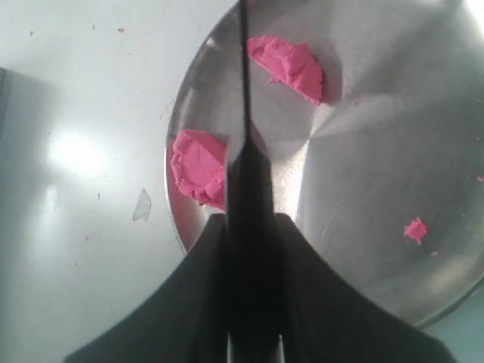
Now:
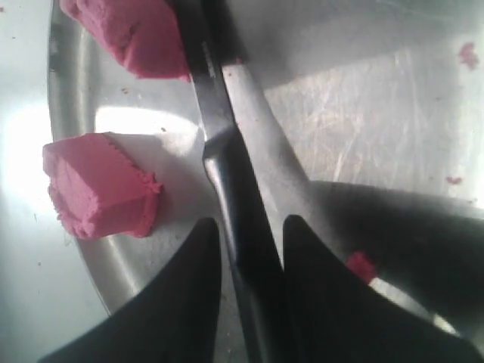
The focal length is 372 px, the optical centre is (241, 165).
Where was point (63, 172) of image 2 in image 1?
[194, 152]
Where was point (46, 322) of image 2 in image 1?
[74, 287]
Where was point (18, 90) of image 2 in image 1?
[116, 91]
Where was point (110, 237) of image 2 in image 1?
[196, 211]
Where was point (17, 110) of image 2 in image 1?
[107, 106]
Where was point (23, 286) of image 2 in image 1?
[51, 254]
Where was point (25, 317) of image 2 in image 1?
[41, 284]
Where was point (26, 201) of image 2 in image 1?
[89, 179]
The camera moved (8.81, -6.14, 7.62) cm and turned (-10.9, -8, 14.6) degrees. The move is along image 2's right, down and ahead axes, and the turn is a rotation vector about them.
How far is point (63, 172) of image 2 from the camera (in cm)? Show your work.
In image 1: (194, 152)
Lens distortion: small
With the camera's turn undone = (194, 152) rotated by (10.9, 8, -14.6) degrees = (234, 87)
Shift in x = 234 - 63 = 171 px
Pixels from centre = 234 - 241 = -7 px
Depth = (focal length × move right - pixels from centre × move ahead) / shift = (372 × 8.81 - (-7) × 7.62) / 171 = (3277.32 - (-53.34)) / 171 = 3330.66 / 171 = 19.5 cm
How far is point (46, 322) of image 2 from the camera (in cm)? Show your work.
In image 1: (74, 287)
Lens distortion: small
With the camera's turn undone = (74, 287) rotated by (10.9, 8, -14.6) degrees = (163, 237)
Shift in x = 163 - 46 = 117 px
Pixels from centre = 163 - 241 = -78 px
Depth = (focal length × move right - pixels from centre × move ahead) / shift = (372 × 8.81 - (-78) × 7.62) / 117 = (3277.32 - (-594.36)) / 117 = 3871.68 / 117 = 33.1 cm
